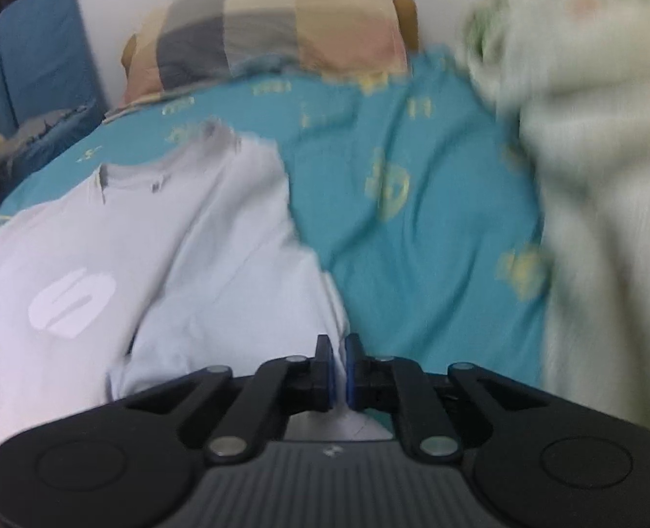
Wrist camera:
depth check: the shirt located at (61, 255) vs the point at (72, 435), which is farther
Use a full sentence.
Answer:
Comparing the point at (72, 435) and the shirt located at (61, 255), the more distant object is the shirt located at (61, 255).
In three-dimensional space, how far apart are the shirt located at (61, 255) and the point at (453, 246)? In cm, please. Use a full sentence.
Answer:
The straight-line distance between the shirt located at (61, 255) and the point at (453, 246) is 36.9 centimeters.
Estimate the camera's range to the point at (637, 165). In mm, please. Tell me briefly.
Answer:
The depth of the point at (637, 165) is 107 millimeters.
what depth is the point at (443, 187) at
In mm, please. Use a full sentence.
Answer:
The camera sees the point at (443, 187) at a depth of 327 millimeters.
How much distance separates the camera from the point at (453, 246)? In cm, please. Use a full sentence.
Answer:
The range from the camera to the point at (453, 246) is 26.8 centimeters.
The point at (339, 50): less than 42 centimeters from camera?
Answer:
No
